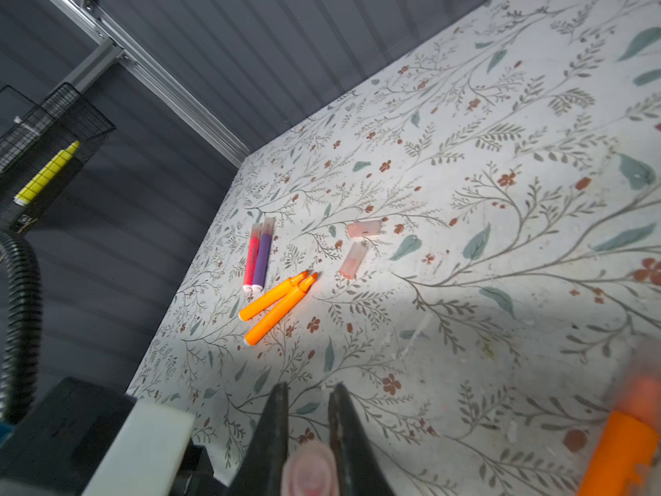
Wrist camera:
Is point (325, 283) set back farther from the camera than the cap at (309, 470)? yes
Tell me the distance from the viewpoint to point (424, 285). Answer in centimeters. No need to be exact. about 24 cm
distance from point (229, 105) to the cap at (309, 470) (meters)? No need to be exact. about 0.80 m
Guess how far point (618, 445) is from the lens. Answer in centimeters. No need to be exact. about 13 cm
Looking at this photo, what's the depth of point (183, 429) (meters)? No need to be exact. about 0.09 m
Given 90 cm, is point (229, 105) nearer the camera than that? yes
